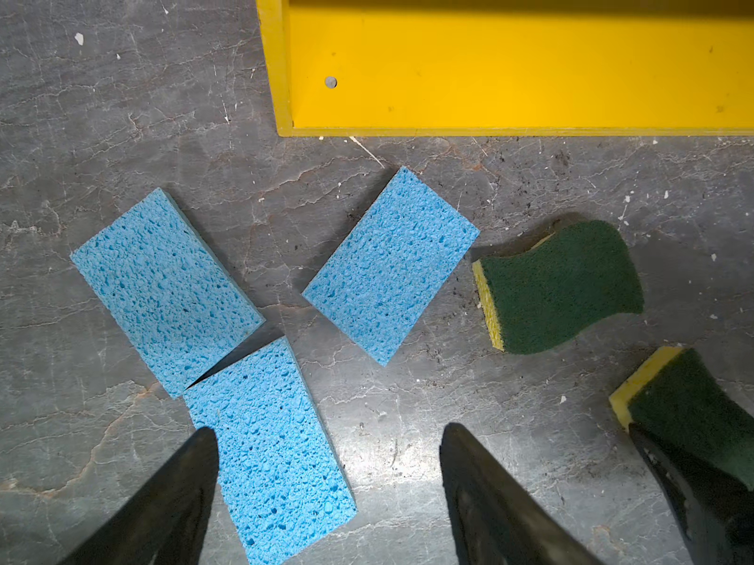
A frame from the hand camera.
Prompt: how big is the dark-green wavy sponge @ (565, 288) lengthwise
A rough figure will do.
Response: 115 millimetres.

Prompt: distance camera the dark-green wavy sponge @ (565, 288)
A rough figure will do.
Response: 229 millimetres.

